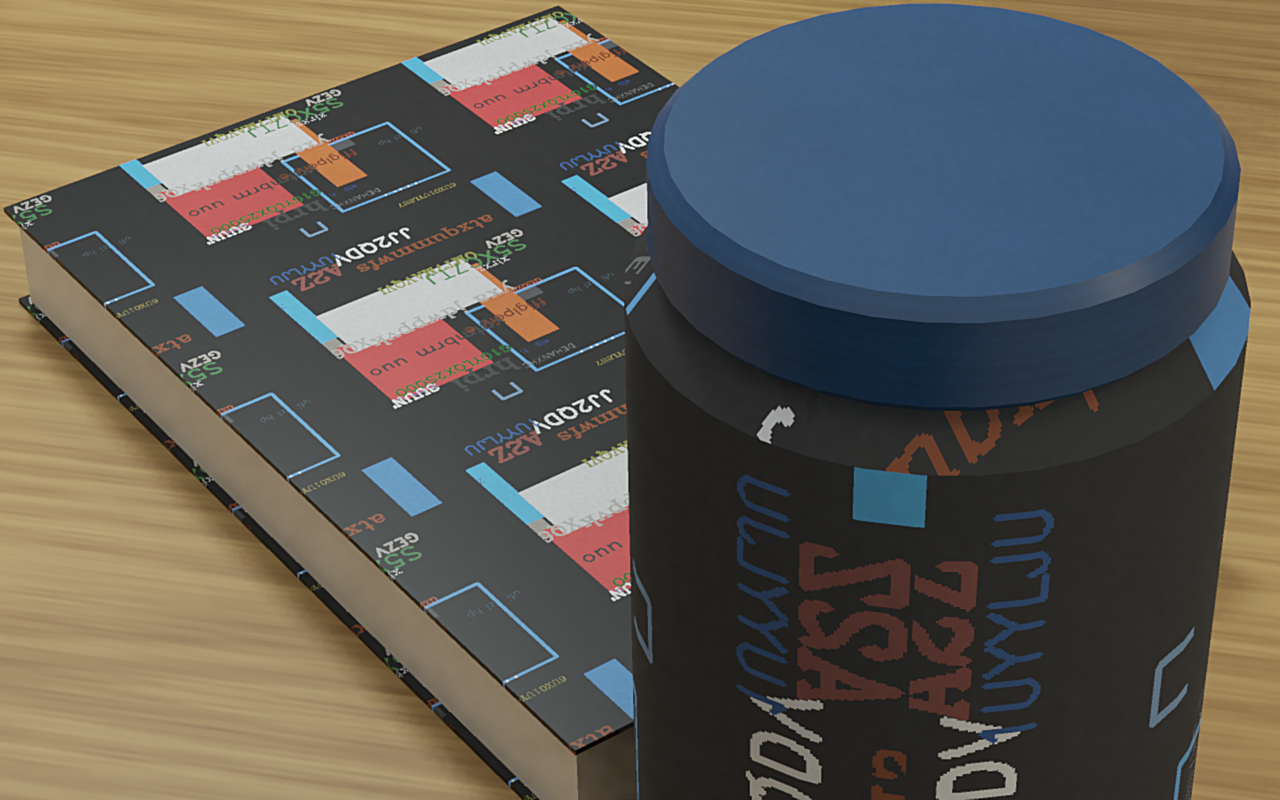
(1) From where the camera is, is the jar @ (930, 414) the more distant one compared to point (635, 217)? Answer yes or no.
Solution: no
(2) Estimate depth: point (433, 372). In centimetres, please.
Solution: About 49.4 cm from the camera.
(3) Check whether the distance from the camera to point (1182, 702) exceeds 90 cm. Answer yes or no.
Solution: no
